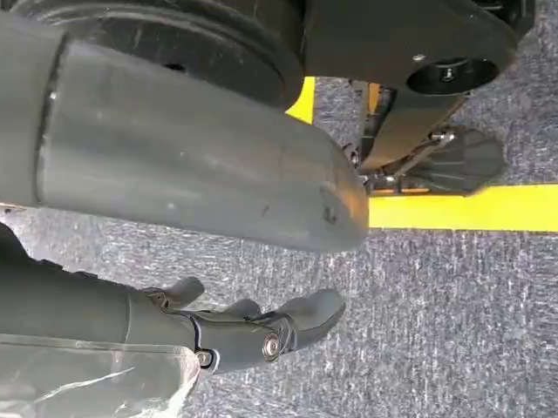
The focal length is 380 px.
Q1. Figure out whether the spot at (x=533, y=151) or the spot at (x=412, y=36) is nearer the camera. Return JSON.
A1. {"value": "spot at (x=412, y=36)"}

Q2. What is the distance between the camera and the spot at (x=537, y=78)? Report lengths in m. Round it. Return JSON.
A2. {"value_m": 0.54}

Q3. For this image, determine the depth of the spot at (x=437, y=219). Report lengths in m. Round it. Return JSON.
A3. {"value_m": 0.58}

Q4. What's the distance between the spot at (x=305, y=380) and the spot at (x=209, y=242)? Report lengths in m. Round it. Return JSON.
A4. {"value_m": 0.33}

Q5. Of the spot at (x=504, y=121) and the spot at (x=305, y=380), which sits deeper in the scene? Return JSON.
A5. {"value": "spot at (x=305, y=380)"}

